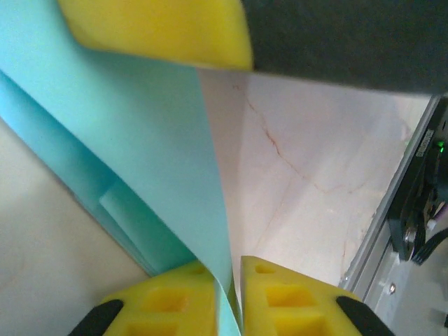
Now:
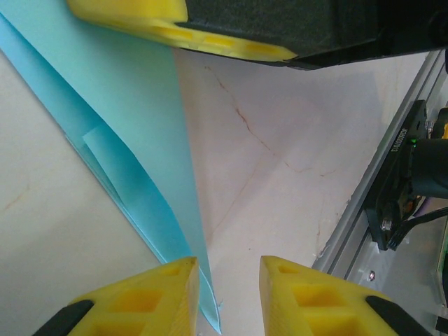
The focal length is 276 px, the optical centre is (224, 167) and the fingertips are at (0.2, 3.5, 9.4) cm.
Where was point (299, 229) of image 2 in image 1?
[325, 252]
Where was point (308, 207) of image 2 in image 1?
[335, 228]
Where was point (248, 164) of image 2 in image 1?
[277, 191]
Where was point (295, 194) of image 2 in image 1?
[323, 216]
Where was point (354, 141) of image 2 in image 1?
[381, 150]
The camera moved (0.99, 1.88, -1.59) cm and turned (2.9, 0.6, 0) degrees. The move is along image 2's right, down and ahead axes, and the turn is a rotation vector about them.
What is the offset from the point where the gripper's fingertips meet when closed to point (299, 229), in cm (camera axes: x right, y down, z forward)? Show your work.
In image 1: (325, 252)
Lens distortion: small
With the camera's turn undone = (325, 252) rotated by (-2.9, -0.6, 0) degrees = (323, 267)
Shift in y = 267 - 229 = 38 px
Pixels from centre = 267 - 167 = 100 px
Depth = (focal length × move down - pixels from centre × move ahead) / shift = (276 × 1.88 - 100 × (-1.59)) / 38 = (518.88 - (-159)) / 38 = 677.88 / 38 = 17.8 cm
Right of the camera = (x - centre x) × depth / focal length = (299 - 224) × 17.8 / 276 = 4.8 cm
Down from the camera = (y - centre y) × depth / focal length = (229 - 167) × 17.8 / 276 = 4.0 cm
Offset = (right, down, depth) - fingertips = (4.8, 4.0, 17.8) - (0.2, 3.5, 9.4) = (4.6, 0.5, 8.4) cm
Between the fingers? no
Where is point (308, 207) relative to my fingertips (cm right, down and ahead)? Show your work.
In image 1: (335, 228)
Lens distortion: small
With the camera's turn undone = (335, 228) rotated by (-2.9, -0.6, 0) degrees = (333, 243)
Shift in y = 243 - 207 = 36 px
Pixels from centre = 243 - 167 = 76 px
Depth = (focal length × move down - pixels from centre × move ahead) / shift = (276 × 1.88 - 76 × (-1.59)) / 36 = (518.88 - (-120.84)) / 36 = 639.72 / 36 = 17.8 cm
Right of the camera = (x - centre x) × depth / focal length = (308 - 224) × 17.8 / 276 = 5.4 cm
Down from the camera = (y - centre y) × depth / focal length = (207 - 167) × 17.8 / 276 = 2.6 cm
Offset = (right, down, depth) - fingertips = (5.4, 2.6, 17.8) - (0.2, 3.5, 9.4) = (5.2, -0.9, 8.4) cm
Between the fingers? no
